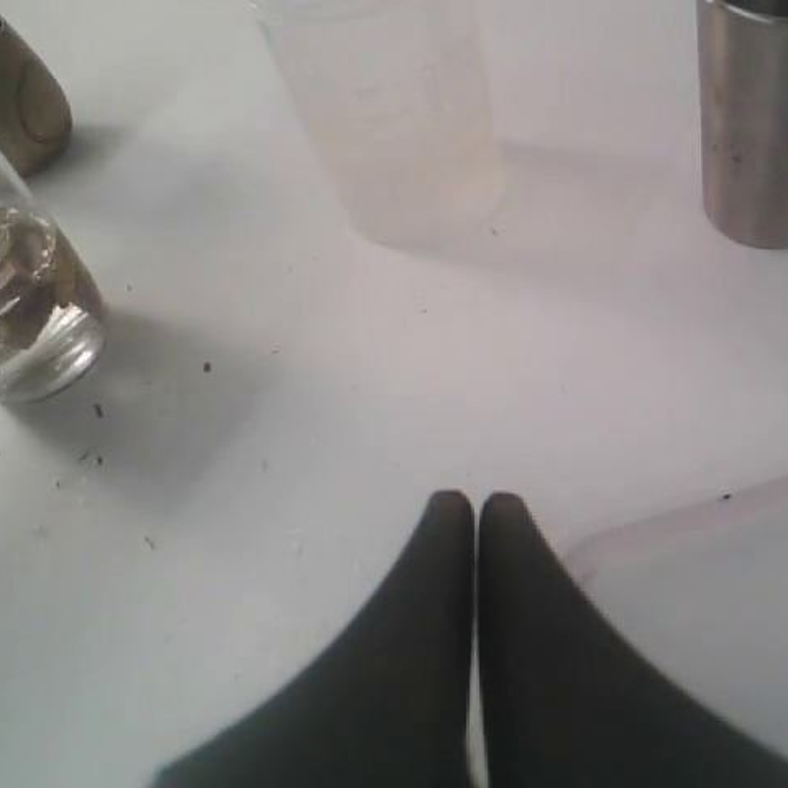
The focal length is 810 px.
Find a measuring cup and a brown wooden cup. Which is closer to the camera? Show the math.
Measuring cup: at (384, 74), depth ~ 33.2 cm
Brown wooden cup: at (4, 82), depth ~ 47.6 cm
Comparison: 33.2 < 47.6
Closer: measuring cup
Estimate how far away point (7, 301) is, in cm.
35.3
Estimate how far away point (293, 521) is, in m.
0.33
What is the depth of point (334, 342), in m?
0.39
